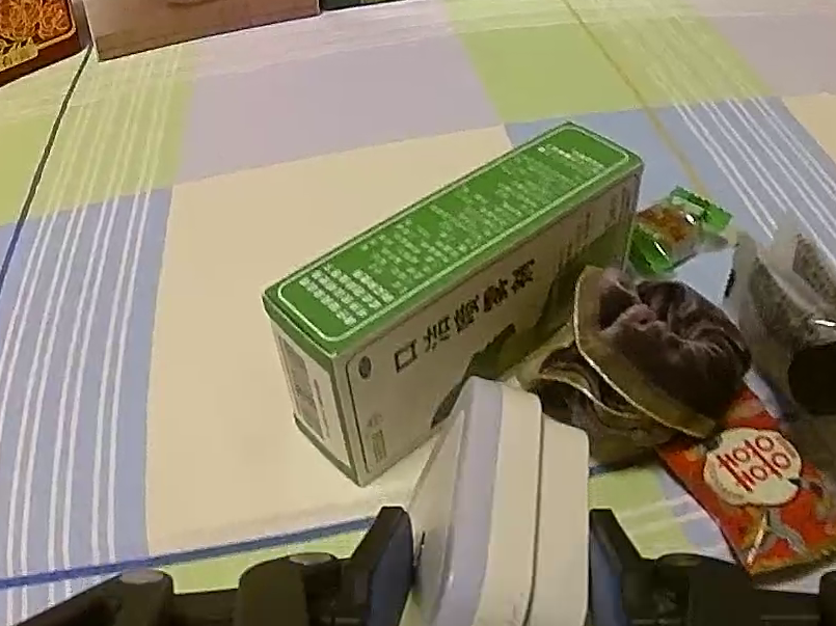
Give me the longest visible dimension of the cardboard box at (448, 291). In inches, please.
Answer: about 4.8 inches
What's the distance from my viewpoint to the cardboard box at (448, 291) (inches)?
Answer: about 7.5 inches
